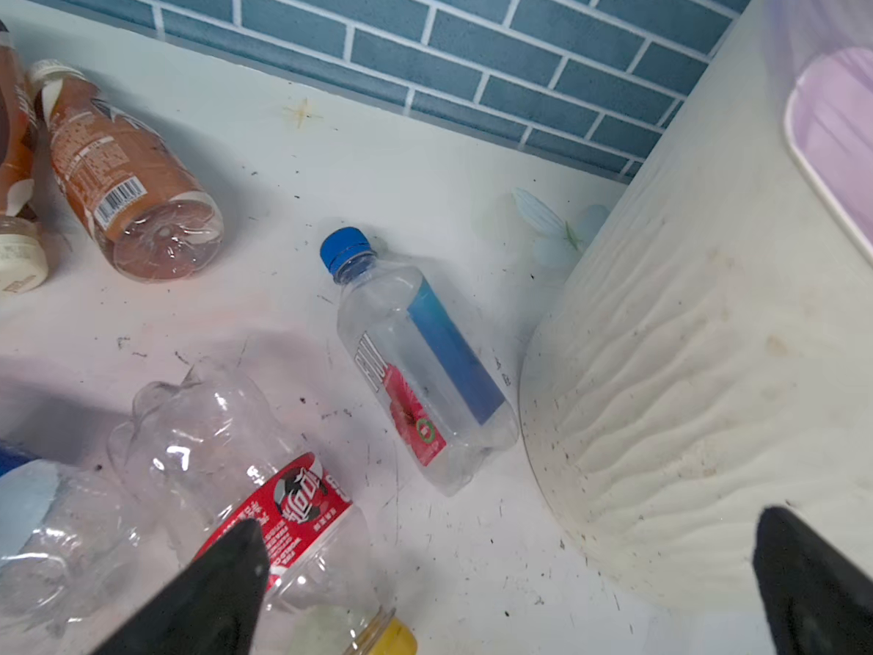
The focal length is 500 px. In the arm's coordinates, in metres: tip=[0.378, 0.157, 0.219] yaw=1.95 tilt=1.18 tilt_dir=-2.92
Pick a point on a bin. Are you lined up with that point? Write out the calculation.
Bin: at (742, 365)
Going straight down, the gripper lands at: (371, 623)
Offset right in the image ≈ 0.113 m
Offset up in the image ≈ 0.069 m
Image right, in the arm's axes = (cos(yaw), sin(yaw)) = (cos(1.95), sin(1.95)) = (-0.370, 0.929)
Image up, in the arm's axes = (-sin(yaw), cos(yaw)) = (-0.929, -0.370)
Move = offset right × image right + offset up × image up = 0.113 × (-0.370, 0.929) + 0.069 × (-0.929, -0.370) = (-0.106, 0.079) m
Goal = tip + move = (0.378, 0.157) + (-0.106, 0.079) = (0.272, 0.236) m
Distance to move = √((-0.106)² + 0.079²) = 0.132 m
Lined up (within 0.02 m)? 0.132 ≥ 0.02, so no
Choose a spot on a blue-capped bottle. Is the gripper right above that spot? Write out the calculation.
Blue-capped bottle: at (422, 357)
Going straight down, the gripper lands at: (371, 623)
Offset right in the image ≈ 0.009 m
Offset up in the image ≈ 0.114 m
Image right, in the arm's axes = (cos(yaw), sin(yaw)) = (cos(1.95), sin(1.95)) = (-0.370, 0.929)
Image up, in the arm's axes = (-sin(yaw), cos(yaw)) = (-0.929, -0.370)
Move = offset right × image right + offset up × image up = 0.009 × (-0.370, 0.929) + 0.114 × (-0.929, -0.370) = (-0.109, -0.034) m
Goal = tip + move = (0.378, 0.157) + (-0.109, -0.034) = (0.269, 0.123) m
Distance to move = √((-0.109)² + (-0.034)²) = 0.114 m
Lined up (within 0.02 m)? 0.114 ≥ 0.02, so no
